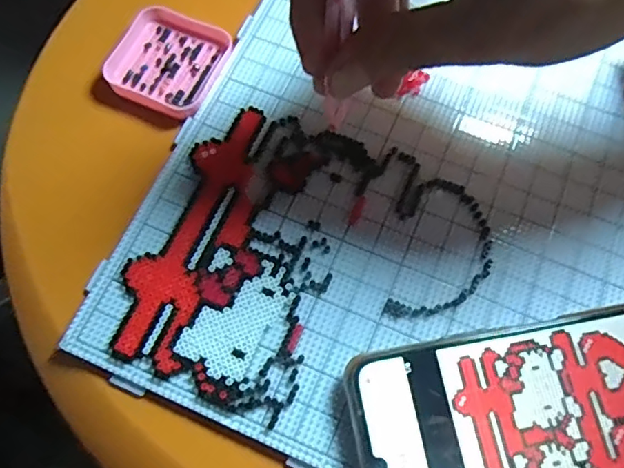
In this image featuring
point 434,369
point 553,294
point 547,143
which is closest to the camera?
point 434,369

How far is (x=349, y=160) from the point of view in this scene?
248mm

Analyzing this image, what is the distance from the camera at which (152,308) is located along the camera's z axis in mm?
224

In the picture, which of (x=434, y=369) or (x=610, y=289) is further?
(x=610, y=289)

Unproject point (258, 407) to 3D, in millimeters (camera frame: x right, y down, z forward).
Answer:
(-21, 67, 213)

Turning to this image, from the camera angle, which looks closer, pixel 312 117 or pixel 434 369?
pixel 434 369

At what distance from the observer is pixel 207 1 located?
298 mm

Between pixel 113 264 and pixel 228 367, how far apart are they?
6.6 centimetres

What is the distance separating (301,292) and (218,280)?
34 mm

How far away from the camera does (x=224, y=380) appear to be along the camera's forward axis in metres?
0.21

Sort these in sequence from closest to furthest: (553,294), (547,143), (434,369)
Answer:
(434,369), (553,294), (547,143)

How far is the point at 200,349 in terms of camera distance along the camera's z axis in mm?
219

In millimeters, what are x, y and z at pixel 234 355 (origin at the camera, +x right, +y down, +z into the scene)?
(-31, 48, 219)

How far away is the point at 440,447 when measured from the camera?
19.7 cm

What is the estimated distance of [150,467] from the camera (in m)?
0.21

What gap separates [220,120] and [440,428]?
16.2 cm

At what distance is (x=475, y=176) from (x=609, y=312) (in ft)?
0.25

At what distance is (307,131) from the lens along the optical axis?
25.2 cm

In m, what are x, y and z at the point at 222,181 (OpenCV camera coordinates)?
(-0.039, -0.023, 0.242)

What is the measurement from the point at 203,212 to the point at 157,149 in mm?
43

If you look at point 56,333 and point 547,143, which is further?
point 547,143

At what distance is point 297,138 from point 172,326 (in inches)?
3.89

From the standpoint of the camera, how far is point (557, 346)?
8.22 inches
